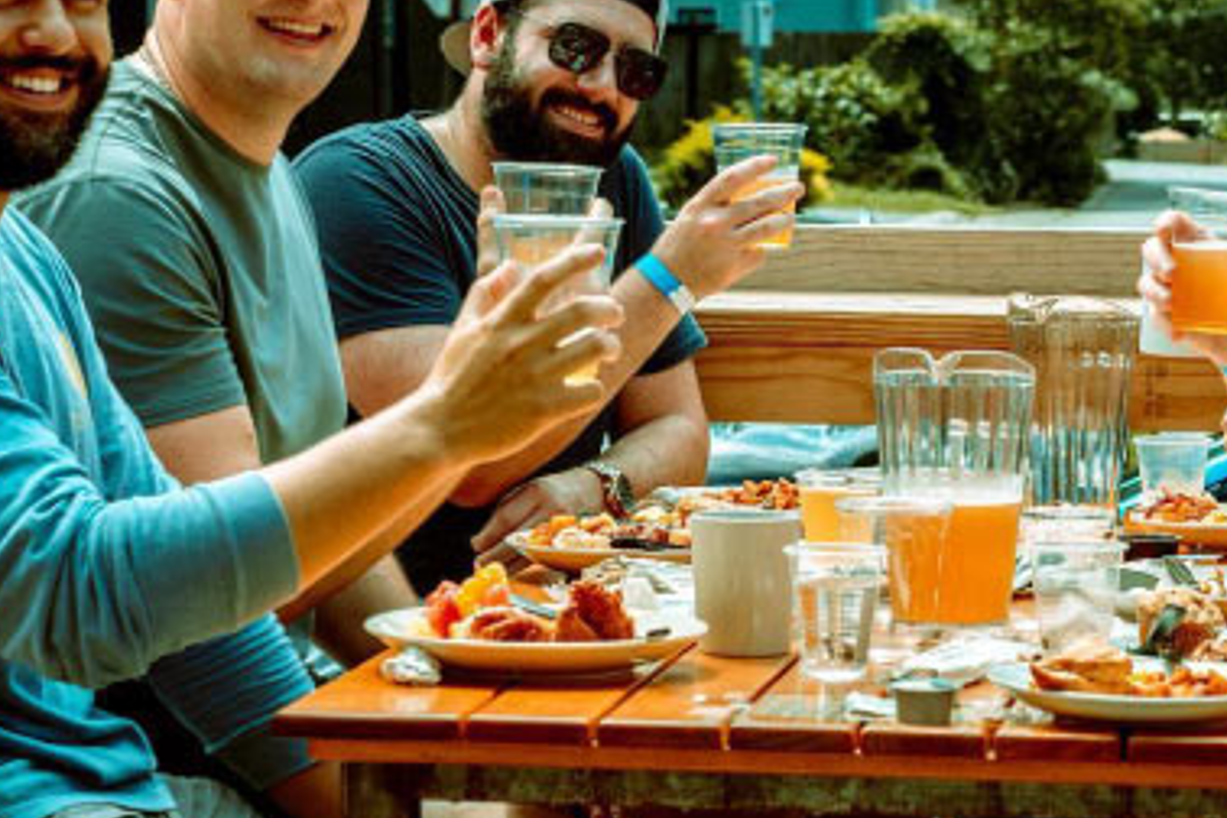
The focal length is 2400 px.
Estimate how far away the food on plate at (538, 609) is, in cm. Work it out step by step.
Endpoints: (422, 613), (632, 614)
True span ≈ 24.4 cm
Span in the image = √((632 − 422)² + (614 − 613)²) = 210 px
Distance from the camera = focal length × true span / span in the image = 2400 × 24.4 / 210 = 278.9 cm
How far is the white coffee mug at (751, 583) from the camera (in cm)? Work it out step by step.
Endpoints: (743, 508), (743, 659)
True span ≈ 18.5 cm
Span in the image = 659 − 508 = 151 px
Distance from the camera = focal length × true span / span in the image = 2400 × 18.5 / 151 = 294.0 cm
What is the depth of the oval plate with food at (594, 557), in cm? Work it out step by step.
Endpoints: (500, 555), (691, 560)
True span ≈ 27.6 cm
Span in the image = √((691 − 500)² + (560 − 555)²) = 191 px
Distance from the camera = focal length × true span / span in the image = 2400 × 27.6 / 191 = 346.8 cm
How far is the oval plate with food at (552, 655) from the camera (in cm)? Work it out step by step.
Endpoints: (368, 632), (700, 640)
True span ≈ 37.5 cm
Span in the image = √((700 − 368)² + (640 − 632)²) = 332 px
Distance from the camera = focal length × true span / span in the image = 2400 × 37.5 / 332 = 271.1 cm
